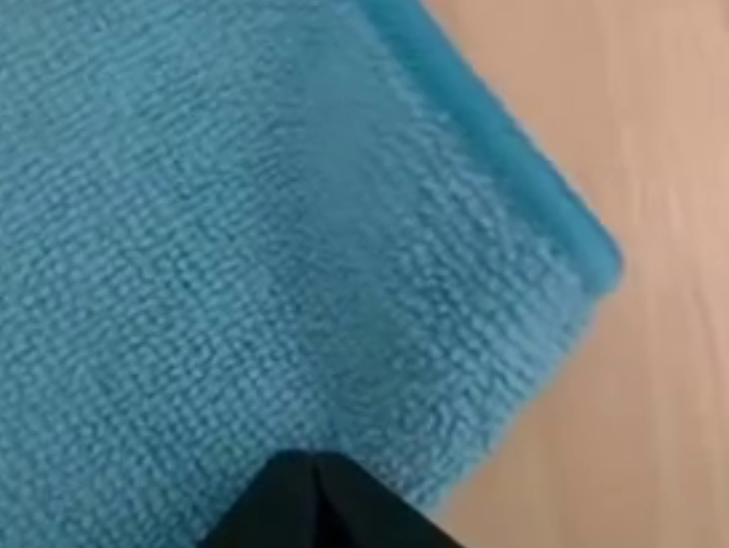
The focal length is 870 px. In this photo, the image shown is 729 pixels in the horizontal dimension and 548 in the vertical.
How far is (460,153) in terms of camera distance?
0.370 feet

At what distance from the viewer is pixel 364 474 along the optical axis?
97 mm

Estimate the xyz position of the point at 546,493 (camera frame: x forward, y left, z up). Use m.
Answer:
(0.109, -0.022, -0.027)

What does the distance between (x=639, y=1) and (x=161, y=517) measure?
0.093 metres

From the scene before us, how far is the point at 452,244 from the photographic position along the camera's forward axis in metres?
0.110

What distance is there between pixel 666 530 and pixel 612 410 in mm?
17

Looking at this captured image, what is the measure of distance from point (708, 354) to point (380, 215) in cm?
4.8

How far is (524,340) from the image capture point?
110mm

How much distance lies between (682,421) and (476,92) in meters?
0.050

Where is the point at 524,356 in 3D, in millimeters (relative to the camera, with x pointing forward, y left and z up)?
(110, -19, -10)

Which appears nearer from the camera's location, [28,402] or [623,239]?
[28,402]

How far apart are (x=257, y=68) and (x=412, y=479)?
0.055 meters

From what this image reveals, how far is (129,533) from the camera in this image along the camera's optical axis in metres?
0.097

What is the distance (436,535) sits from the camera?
0.265 feet

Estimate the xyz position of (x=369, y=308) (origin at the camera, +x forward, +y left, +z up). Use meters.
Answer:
(0.108, 0.000, -0.004)

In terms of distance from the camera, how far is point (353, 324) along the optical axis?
108mm

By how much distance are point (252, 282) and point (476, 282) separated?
0.090 feet

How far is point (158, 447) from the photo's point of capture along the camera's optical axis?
0.328 feet

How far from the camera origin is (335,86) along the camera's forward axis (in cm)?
11.2

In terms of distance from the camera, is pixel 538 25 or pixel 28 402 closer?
pixel 28 402
